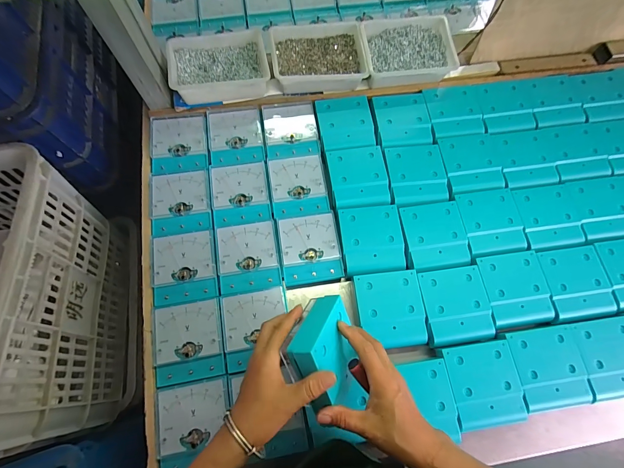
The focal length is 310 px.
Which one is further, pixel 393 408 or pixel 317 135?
pixel 317 135

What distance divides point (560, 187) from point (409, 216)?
28.1cm

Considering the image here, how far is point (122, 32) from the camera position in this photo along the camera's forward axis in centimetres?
43.3

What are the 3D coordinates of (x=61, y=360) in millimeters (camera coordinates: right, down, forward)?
(-378, 192, 461)

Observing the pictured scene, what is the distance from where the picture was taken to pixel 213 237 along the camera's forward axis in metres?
0.507

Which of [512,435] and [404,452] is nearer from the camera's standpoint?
[404,452]

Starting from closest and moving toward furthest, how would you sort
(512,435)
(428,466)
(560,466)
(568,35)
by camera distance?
(428,466), (512,435), (568,35), (560,466)

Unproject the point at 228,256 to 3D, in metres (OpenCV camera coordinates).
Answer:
(-0.136, 0.036, 0.497)

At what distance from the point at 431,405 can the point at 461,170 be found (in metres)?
0.387

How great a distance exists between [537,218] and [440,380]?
320mm

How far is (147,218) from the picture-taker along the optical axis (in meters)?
0.516

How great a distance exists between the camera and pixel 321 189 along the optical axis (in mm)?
539

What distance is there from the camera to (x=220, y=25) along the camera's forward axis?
2.146ft

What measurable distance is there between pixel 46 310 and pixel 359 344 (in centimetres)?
48.8

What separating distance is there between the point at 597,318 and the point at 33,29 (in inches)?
37.90

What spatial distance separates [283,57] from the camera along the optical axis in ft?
1.878

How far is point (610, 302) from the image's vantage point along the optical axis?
0.488m

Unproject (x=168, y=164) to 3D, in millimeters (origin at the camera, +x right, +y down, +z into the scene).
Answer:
(-256, -123, 547)

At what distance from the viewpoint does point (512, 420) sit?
1.423ft

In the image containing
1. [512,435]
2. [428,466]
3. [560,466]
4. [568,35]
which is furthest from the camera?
[560,466]

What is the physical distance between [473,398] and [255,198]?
17.78 inches

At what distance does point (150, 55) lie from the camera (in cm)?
50.4

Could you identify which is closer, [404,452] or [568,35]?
[404,452]
